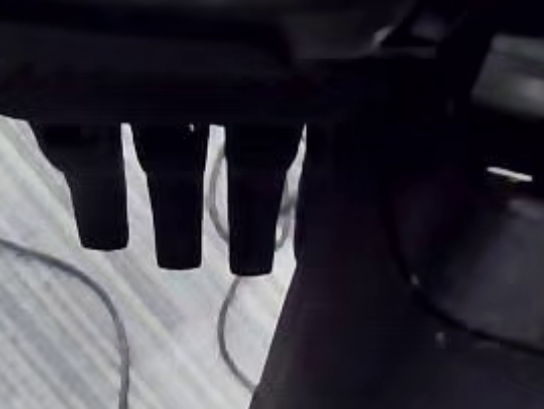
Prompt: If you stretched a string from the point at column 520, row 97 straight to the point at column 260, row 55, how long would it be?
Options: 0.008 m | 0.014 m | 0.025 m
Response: 0.025 m

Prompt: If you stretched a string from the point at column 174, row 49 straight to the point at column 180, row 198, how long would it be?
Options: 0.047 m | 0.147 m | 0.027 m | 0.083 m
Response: 0.083 m

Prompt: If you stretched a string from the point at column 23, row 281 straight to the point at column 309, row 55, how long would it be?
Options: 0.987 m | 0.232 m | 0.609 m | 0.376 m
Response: 0.609 m

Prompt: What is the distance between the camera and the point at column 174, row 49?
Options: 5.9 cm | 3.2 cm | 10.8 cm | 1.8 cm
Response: 5.9 cm

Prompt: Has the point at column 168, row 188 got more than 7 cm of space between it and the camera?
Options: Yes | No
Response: Yes

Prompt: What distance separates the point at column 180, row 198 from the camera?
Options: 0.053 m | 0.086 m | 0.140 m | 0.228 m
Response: 0.140 m

